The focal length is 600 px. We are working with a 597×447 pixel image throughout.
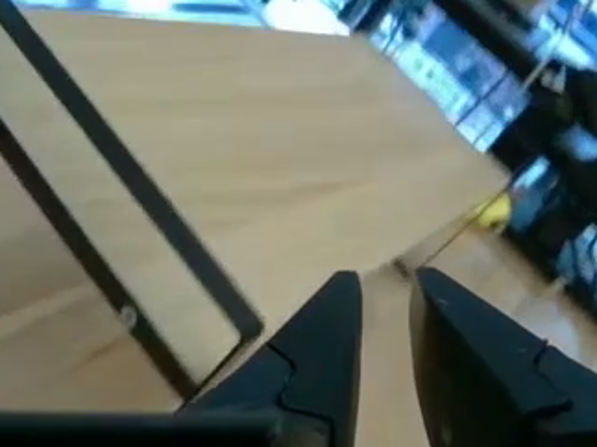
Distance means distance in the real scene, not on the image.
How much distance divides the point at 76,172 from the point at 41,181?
0.043 ft

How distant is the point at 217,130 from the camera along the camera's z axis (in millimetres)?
309

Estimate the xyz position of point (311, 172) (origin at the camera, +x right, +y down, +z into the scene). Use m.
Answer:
(0.008, -0.029, 0.334)

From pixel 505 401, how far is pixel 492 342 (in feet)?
0.05

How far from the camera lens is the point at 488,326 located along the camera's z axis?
8.0 centimetres

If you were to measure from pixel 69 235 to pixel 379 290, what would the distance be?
39.4 centimetres

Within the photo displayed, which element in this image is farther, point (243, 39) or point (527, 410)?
point (243, 39)

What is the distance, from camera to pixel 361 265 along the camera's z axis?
30.3cm

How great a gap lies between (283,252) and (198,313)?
0.07 metres

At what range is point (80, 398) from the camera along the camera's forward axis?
1.120 ft

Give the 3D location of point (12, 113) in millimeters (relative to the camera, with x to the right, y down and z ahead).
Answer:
(-111, -43, 235)

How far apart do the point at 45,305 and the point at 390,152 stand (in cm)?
24.2

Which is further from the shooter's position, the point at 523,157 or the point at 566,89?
the point at 523,157

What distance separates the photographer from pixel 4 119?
23.2cm

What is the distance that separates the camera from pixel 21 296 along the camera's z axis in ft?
1.18

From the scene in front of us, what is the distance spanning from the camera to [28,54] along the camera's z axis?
0.707ft

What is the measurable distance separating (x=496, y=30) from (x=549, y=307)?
23.54 inches

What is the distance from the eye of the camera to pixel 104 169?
0.788 feet

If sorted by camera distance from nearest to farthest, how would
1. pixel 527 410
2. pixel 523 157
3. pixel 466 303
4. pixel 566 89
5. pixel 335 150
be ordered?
pixel 527 410
pixel 466 303
pixel 335 150
pixel 566 89
pixel 523 157

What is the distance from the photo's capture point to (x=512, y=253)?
0.80 metres

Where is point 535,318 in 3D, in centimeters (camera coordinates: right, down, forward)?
(28.6, 11.5, 71.6)

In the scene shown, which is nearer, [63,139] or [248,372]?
[248,372]

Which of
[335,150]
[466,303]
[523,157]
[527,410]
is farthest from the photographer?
[523,157]
